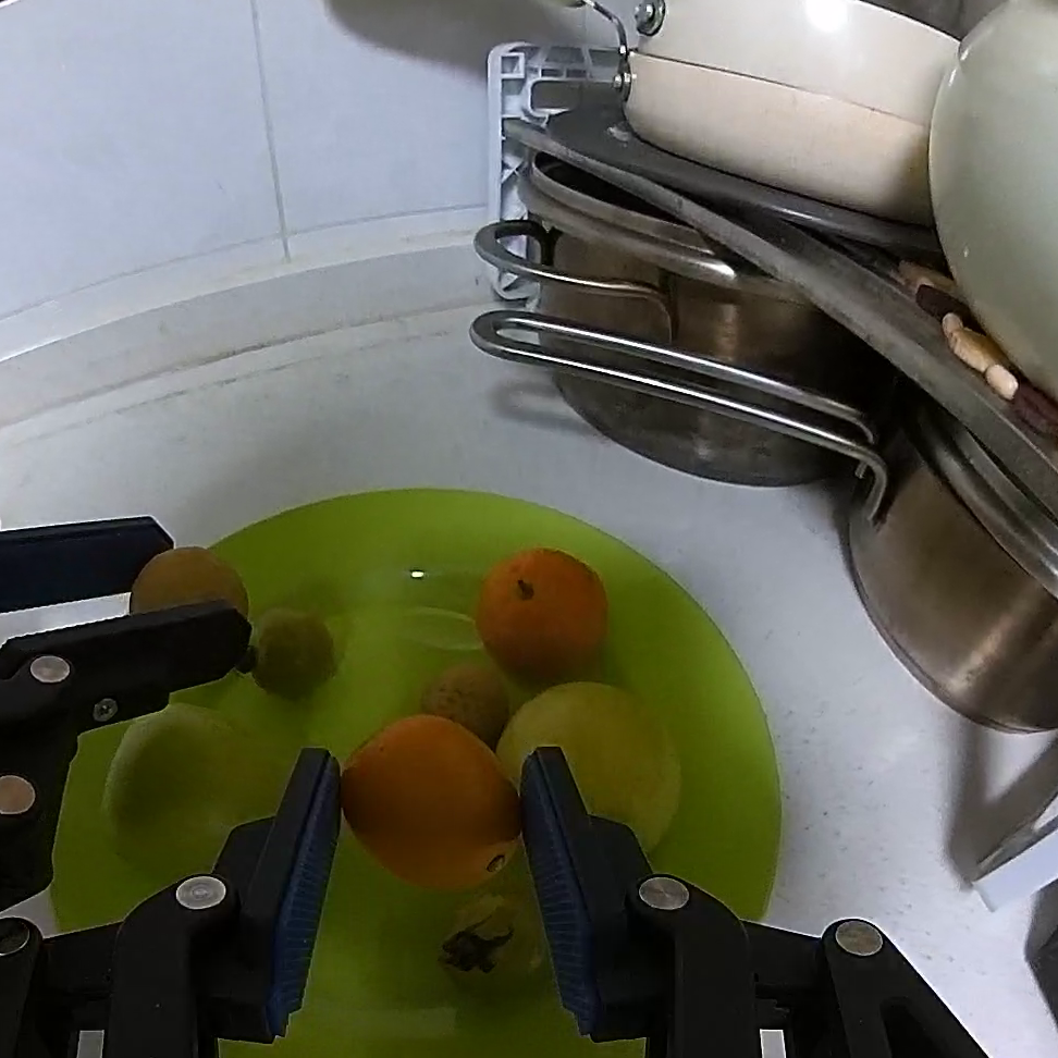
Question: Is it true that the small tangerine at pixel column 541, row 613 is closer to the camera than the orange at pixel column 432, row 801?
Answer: No.

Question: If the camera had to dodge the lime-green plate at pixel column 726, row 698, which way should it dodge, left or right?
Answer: Left.

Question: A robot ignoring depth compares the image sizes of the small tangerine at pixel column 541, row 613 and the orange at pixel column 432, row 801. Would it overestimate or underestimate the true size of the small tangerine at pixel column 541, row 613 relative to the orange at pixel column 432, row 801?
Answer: Underestimate.

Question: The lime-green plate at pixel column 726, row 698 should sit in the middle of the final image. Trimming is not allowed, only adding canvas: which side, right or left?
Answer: Right.

